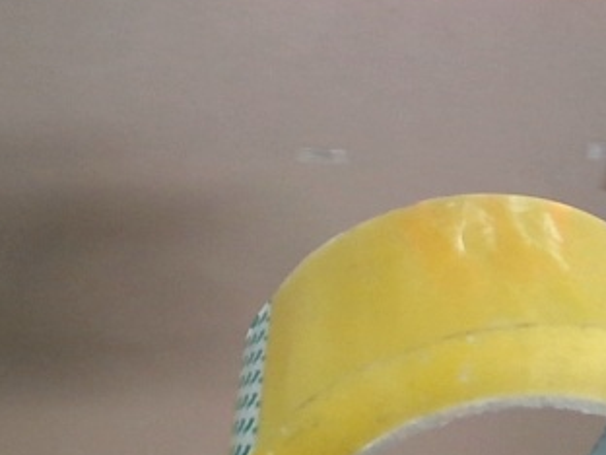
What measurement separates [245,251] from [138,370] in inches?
4.02

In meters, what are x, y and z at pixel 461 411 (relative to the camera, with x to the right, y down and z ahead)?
(0.026, 0.030, 0.123)

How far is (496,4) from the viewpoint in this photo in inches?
18.91

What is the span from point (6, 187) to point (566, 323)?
15.10 inches

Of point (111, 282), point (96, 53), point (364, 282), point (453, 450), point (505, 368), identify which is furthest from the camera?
point (453, 450)

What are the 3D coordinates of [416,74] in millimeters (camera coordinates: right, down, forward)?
(73, -97, 479)

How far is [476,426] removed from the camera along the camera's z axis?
561mm

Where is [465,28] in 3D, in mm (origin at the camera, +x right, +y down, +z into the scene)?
(104, -127, 479)

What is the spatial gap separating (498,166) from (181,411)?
268 millimetres

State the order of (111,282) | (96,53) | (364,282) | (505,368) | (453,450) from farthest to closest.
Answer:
(453,450) > (111,282) > (96,53) > (364,282) > (505,368)

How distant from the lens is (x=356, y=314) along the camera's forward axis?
5.29 inches

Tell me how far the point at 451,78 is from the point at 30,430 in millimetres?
349

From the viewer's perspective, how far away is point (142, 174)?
1.483ft

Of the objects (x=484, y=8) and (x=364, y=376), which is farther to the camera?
(x=484, y=8)

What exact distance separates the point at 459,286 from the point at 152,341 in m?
0.377

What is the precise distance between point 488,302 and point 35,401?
16.19 inches

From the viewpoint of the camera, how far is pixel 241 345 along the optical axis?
496 mm

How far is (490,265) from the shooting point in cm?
13.2

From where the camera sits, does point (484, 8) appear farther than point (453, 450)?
No

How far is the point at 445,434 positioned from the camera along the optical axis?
556mm

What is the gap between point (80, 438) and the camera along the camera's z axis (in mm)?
484

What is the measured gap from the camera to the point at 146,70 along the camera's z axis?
17.24 inches

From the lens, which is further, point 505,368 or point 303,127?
point 303,127
